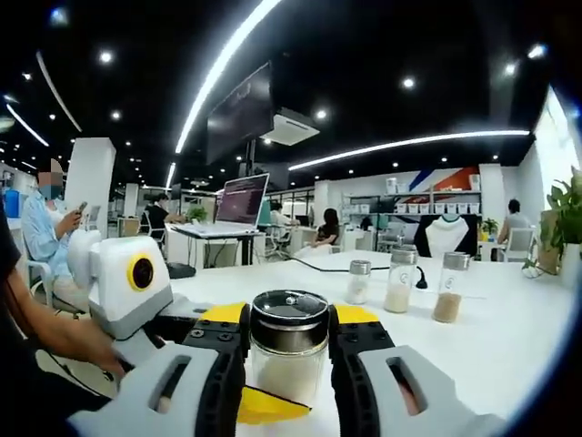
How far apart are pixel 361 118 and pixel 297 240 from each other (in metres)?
2.775

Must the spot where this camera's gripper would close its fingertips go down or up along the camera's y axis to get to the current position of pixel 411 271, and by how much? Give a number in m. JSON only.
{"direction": "down", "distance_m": 0.041}

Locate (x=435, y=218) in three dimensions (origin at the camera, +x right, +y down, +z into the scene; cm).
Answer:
(92.5, -0.1, 96.5)

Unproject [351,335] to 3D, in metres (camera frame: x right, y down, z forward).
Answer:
(0.027, 0.051, 0.070)

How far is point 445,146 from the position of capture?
10.435 ft

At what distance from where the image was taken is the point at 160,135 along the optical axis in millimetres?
3382

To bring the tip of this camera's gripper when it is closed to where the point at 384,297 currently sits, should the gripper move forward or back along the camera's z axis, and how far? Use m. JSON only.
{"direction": "forward", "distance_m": 0.245}

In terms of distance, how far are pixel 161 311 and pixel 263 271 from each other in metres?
0.479

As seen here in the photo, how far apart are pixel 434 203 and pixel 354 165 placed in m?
2.601

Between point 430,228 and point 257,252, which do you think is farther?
point 257,252

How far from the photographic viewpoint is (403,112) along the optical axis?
2.562 metres

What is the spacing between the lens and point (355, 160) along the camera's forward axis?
16.766 feet

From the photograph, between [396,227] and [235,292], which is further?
[396,227]

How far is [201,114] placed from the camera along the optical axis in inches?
114.71

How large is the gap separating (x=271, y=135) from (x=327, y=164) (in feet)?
8.587

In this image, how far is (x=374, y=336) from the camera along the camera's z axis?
66 millimetres

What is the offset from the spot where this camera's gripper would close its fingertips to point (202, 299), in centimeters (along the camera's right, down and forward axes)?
(-18.4, 10.5, 20.2)

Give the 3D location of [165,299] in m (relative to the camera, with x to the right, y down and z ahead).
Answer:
(-0.102, 0.068, 0.124)

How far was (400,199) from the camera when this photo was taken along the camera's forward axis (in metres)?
4.564

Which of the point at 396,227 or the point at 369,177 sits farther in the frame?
the point at 369,177

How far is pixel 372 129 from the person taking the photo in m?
3.381

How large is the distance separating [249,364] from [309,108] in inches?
136.30

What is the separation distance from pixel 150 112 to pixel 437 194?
6.528 meters

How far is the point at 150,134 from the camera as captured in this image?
3252 millimetres

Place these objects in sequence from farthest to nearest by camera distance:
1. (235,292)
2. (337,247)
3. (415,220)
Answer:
(415,220) > (337,247) > (235,292)

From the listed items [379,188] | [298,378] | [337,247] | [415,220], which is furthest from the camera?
[379,188]

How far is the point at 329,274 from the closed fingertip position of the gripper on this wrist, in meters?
0.487
